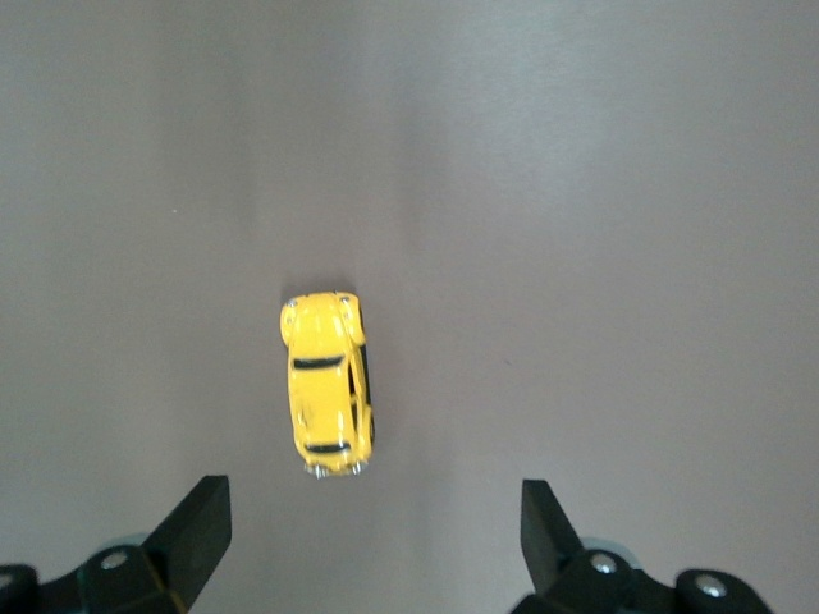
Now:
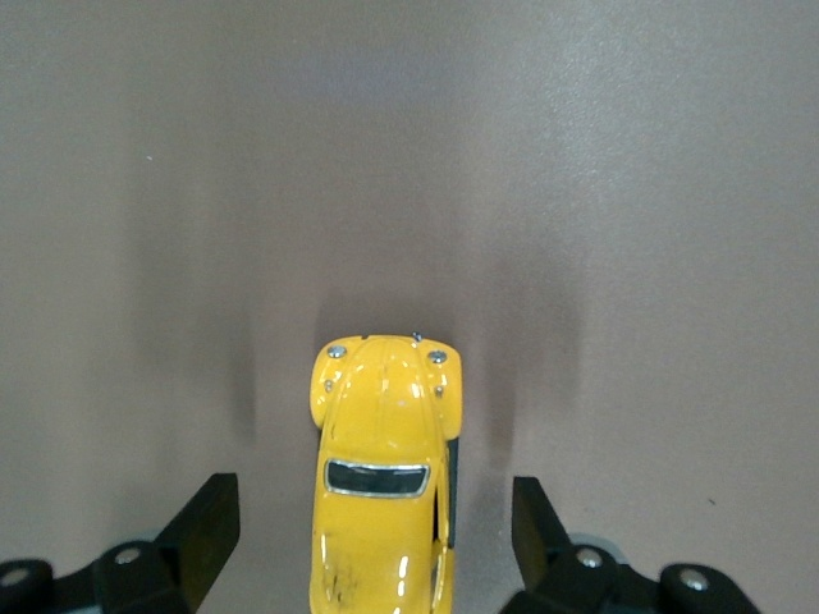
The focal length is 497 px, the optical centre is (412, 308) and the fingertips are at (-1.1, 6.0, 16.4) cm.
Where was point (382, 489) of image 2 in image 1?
[320, 367]
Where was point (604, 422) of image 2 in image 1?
[443, 324]
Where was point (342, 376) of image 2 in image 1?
[295, 315]
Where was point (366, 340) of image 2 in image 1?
[307, 297]
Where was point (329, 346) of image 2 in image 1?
[288, 301]
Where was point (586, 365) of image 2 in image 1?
[428, 288]
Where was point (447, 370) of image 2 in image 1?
[350, 305]
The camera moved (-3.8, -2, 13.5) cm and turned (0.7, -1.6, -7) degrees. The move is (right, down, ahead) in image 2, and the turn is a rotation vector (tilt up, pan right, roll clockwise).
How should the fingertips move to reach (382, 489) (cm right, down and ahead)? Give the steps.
In image 1: (320, 367)
Lens distortion: small
With the camera's turn undone = (320, 367) rotated by (-0.7, 1.6, 7) degrees = (327, 362)
Shift in y = 362 − 489 = -127 px
Pixels from centre = 362 − 308 = 54 px
Depth = (focal length × move down − pixels from centre × move ahead) / shift = (497 × (-2) − 54 × 13.5) / (-127) = (-994 − 729) / (-127) = -1723 / (-127) = 13.6 cm
Right of the camera = (x − centre x) × depth / focal length = (382 − 412) × 13.6 / 497 = -0.8 cm
Down from the camera = (y − centre y) × depth / focal length = (489 − 308) × 13.6 / 497 = 5.0 cm
Offset = (right, down, depth) − fingertips = (-0.8, 5.0, 13.6) − (-1.1, 6.0, 16.4) = (0.3, -1.0, -2.8) cm
Between the fingers? maybe
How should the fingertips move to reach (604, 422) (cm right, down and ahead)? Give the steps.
In image 1: (443, 324)
Lens distortion: small
With the camera's turn undone = (443, 324) rotated by (-0.7, 1.6, 7) degrees = (454, 335)
Shift in x = 454 − 604 = -150 px
Pixels from centre = 454 − 412 = 42 px
Depth = (focal length × move right − pixels from centre × move ahead) / shift = (497 × (-3.8) − 42 × 13.5) / (-150) = (-1888.6 − 567) / (-150) = -2455.6 / (-150) = 16.4 cm
Right of the camera = (x − centre x) × depth / focal length = (604 − 412) × 16.4 / 497 = 6.3 cm
Down from the camera = (y − centre y) × depth / focal length = (422 − 308) × 16.4 / 497 = 3.8 cm
Offset = (right, down, depth) − fingertips = (6.3, 3.8, 16.4) − (-1.1, 6.0, 16.4) = (7.4, -2.2, 0.0) cm
Between the fingers? no
